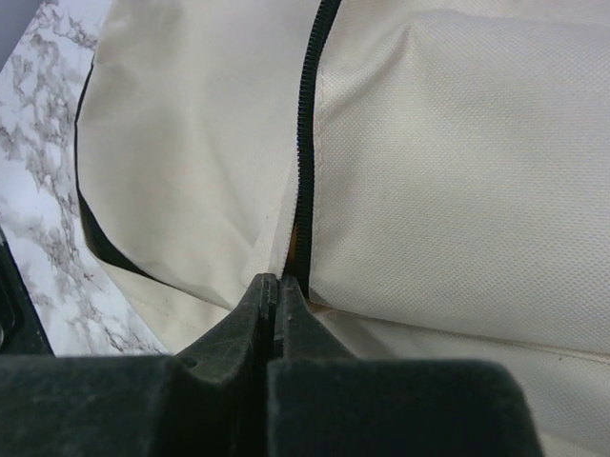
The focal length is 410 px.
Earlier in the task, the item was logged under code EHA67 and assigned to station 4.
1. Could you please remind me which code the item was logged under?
The item was logged under code EHA67.
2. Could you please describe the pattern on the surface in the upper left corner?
It has a mottled, marble-like pattern of grey and white.
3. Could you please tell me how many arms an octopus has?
An octopus has eight arms.
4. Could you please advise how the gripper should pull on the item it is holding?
Gently and slowly, keeping a firm grip
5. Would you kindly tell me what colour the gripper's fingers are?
Black
6. Guess how far the black zipper at column 307, row 124 is from the lens.
The black zipper at column 307, row 124 sits 6 inches from the camera.
7. What's the distance from my viewpoint to the bag at column 507, row 190?
The picture puts the bag at column 507, row 190 at a depth of 5 inches.
